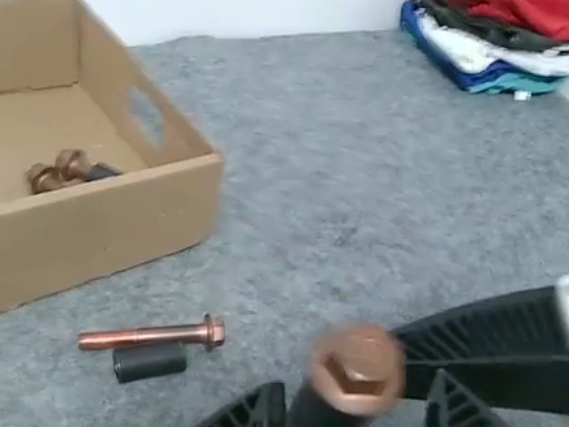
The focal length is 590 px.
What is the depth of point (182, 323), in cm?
33.4
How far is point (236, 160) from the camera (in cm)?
44.3
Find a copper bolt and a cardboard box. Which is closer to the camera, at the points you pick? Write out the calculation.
Copper bolt: pixel (358, 358), depth: about 12.5 cm
Cardboard box: pixel (20, 78), depth: about 41.5 cm
Compare the depths: 12.5 < 41.5
Closer: copper bolt
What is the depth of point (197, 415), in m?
0.300
